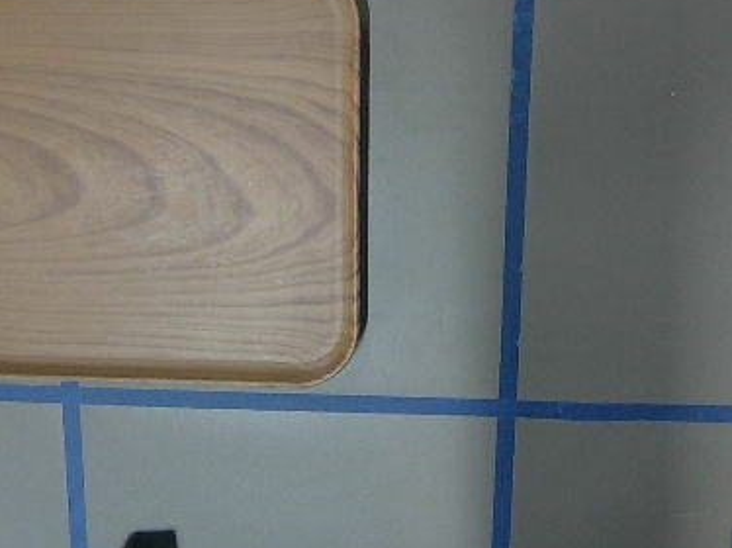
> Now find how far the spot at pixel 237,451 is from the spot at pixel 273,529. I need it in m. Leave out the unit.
0.051
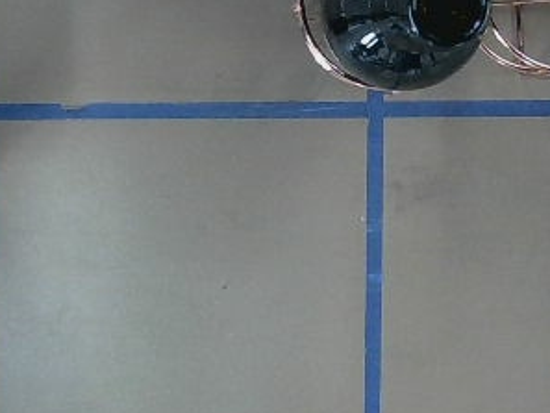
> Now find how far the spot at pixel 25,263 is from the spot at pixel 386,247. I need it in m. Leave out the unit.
0.223
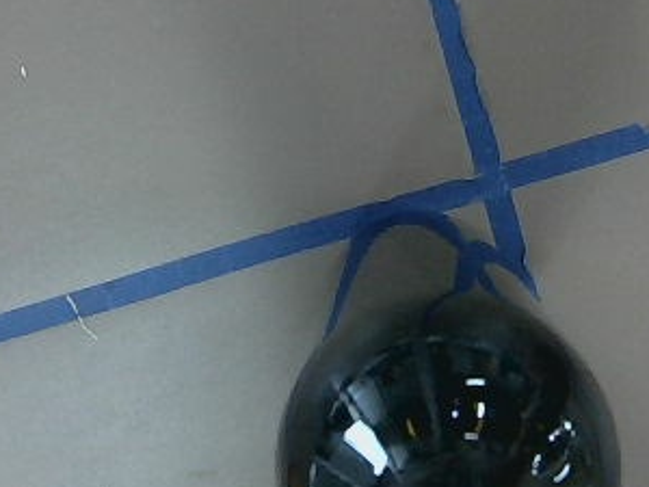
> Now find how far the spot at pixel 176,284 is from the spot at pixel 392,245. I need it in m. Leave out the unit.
0.078
